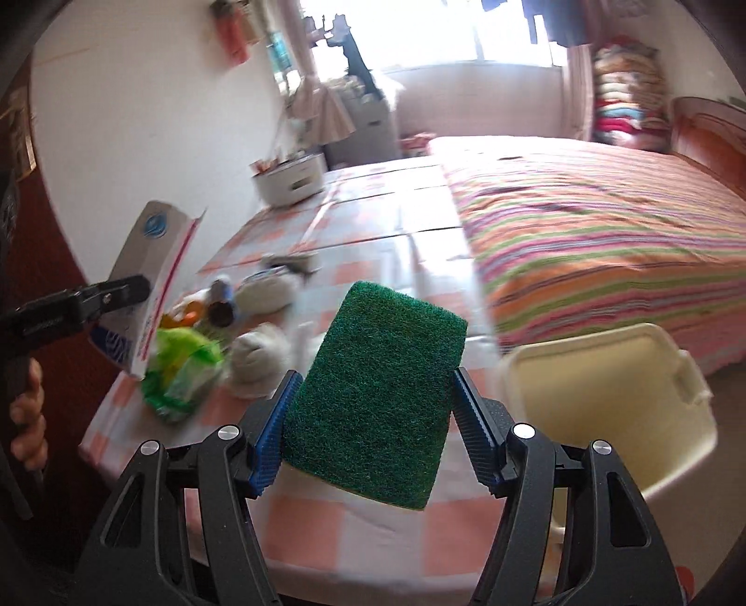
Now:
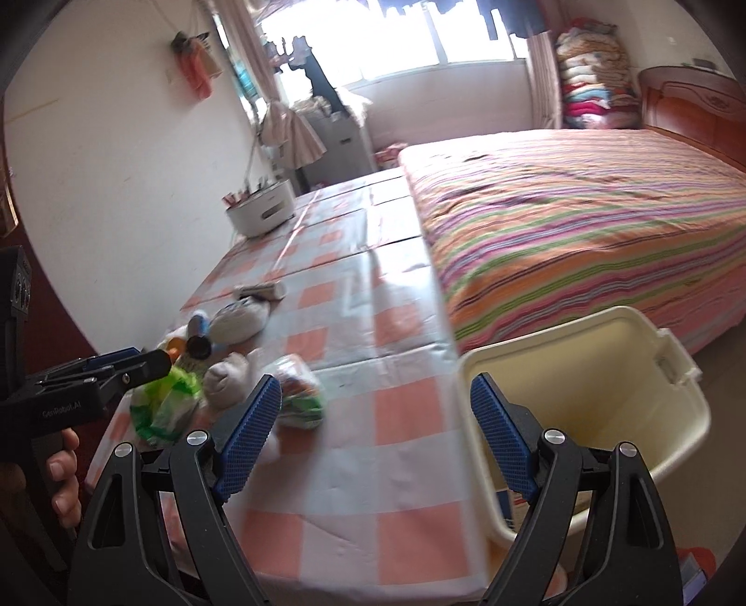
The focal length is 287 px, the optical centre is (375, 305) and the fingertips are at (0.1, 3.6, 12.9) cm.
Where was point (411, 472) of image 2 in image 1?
[459, 463]
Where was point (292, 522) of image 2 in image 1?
[331, 510]
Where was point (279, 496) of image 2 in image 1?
[318, 482]
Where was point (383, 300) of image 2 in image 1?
[426, 286]
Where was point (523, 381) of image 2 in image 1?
[556, 382]
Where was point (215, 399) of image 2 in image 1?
[241, 372]
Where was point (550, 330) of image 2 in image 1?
[586, 337]
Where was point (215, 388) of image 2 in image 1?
[244, 360]
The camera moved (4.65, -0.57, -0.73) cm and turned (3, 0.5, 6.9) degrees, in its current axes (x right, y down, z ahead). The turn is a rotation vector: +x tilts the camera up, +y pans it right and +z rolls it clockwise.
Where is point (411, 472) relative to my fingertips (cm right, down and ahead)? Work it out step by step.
In image 1: (459, 463)
Lens distortion: too large to triangulate
Depth ≈ 17.7 cm
Right of the camera ≈ 2.6 cm
Down from the camera ≈ 11.8 cm
Offset = (right, down, depth) − fingertips = (2.6, 11.8, 17.7) − (0.1, 3.6, 12.9) = (2.5, 8.2, 4.8) cm
Between the fingers? no
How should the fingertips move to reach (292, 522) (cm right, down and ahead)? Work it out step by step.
In image 1: (331, 510)
Lens distortion: too large to triangulate
Depth ≈ 16.3 cm
Right of the camera ≈ -6.2 cm
Down from the camera ≈ 16.3 cm
Offset = (right, down, depth) − fingertips = (-6.2, 16.3, 16.3) − (0.1, 3.6, 12.9) = (-6.3, 12.7, 3.4) cm
Between the fingers? no
